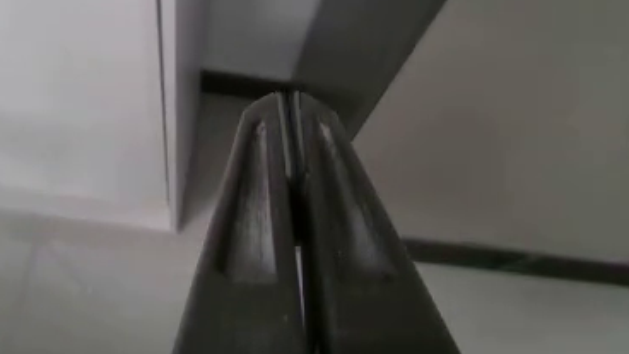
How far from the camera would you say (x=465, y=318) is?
3.590ft

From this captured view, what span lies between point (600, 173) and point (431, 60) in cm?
37.2

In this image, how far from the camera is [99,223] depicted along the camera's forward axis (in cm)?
94.2

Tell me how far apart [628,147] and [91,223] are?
79.4 centimetres

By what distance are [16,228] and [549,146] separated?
0.820 meters

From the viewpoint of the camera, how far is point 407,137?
60.8 centimetres

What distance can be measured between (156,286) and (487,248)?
57.9 centimetres

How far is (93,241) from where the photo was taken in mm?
936

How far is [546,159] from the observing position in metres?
0.689

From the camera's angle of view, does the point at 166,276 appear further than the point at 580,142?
Yes

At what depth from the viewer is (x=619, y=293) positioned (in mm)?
1202

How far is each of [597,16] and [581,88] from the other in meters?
0.110

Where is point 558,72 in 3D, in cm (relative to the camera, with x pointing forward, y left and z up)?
(51.2, -21.1, 9.3)

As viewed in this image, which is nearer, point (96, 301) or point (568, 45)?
point (568, 45)

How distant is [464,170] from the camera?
70.1 centimetres

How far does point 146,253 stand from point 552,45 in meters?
0.728

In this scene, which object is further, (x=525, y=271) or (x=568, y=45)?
(x=525, y=271)

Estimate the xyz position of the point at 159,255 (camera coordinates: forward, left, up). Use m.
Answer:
(0.961, 0.273, -0.137)

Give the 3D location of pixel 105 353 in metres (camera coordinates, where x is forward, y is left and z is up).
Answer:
(0.896, 0.344, -0.288)

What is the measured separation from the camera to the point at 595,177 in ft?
2.453

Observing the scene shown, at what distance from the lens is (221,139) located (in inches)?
40.48
